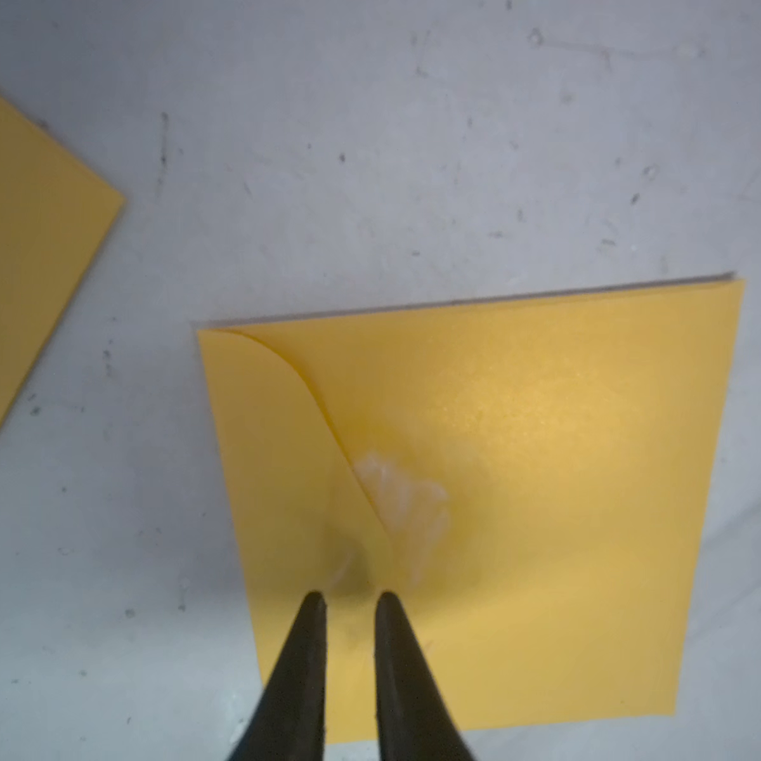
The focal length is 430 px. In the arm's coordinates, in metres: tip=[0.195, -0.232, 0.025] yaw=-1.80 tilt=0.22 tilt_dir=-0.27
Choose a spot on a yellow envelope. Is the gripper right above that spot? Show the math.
Yellow envelope: at (547, 527)
Where the gripper would land: (356, 586)
Offset right in the image ≈ 0.045 m
Offset up in the image ≈ 0.015 m
Image right, in the arm's axes = (cos(yaw), sin(yaw)) = (cos(-1.80), sin(-1.80)) = (-0.227, -0.974)
Image up, in the arm's axes = (-sin(yaw), cos(yaw)) = (0.974, -0.227)
Move = offset right × image right + offset up × image up = 0.045 × (-0.227, -0.974) + 0.015 × (0.974, -0.227) = (0.004, -0.047) m
New position = tip + move = (0.195, -0.232) + (0.004, -0.047) = (0.199, -0.279) m
Distance to move = √(0.004² + (-0.047)²) = 0.047 m
Lined up (within 0.02 m)? 0.047 ≥ 0.02, so no
